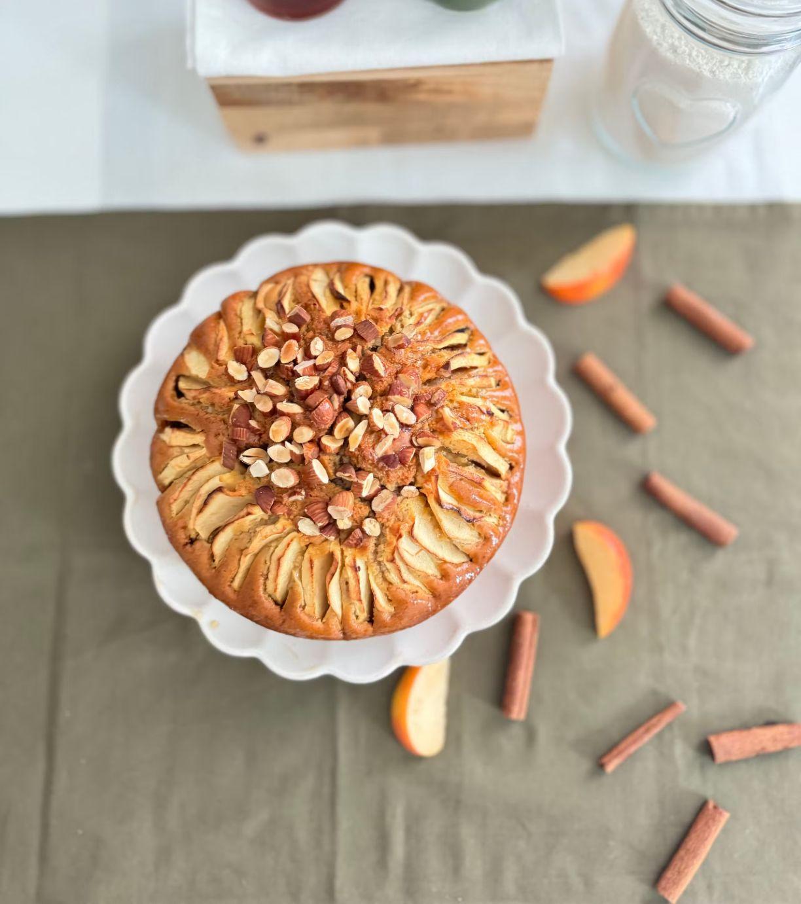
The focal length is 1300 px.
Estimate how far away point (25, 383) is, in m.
0.924
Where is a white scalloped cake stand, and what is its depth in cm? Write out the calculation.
Location: (504, 343)
Edge pixels: (218, 647), (478, 275)
Apparent span = sqrt((478 - 218)**2 + (647 - 275)**2) = 454 px
True span ~ 29.8 cm
Depth = focal length * true span / apparent span = 1300 * 29.8 / 454 = 85.3 cm
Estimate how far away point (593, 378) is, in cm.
90.9
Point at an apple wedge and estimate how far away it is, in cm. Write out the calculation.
Location: (604, 572)
Edge pixels: (593, 521), (614, 629)
Apparent span = sqrt((614 - 593)**2 + (629 - 521)**2) = 110 px
True span ~ 7.6 cm
Depth = focal length * true span / apparent span = 1300 * 7.6 / 110 = 89.8 cm
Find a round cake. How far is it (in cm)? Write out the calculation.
Location: (338, 453)
Edge pixels: (276, 629), (395, 277)
Apparent span = sqrt((395 - 276)**2 + (629 - 277)**2) = 372 px
True span ~ 22.5 cm
Depth = focal length * true span / apparent span = 1300 * 22.5 / 372 = 78.6 cm
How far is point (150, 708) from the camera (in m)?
0.883
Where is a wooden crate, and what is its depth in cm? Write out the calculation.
Location: (383, 106)
Edge pixels: (222, 114), (542, 95)
Apparent span = sqrt((542 - 222)**2 + (114 - 95)**2) = 321 px
True span ~ 22.2 cm
Depth = focal length * true span / apparent span = 1300 * 22.2 / 321 = 89.9 cm
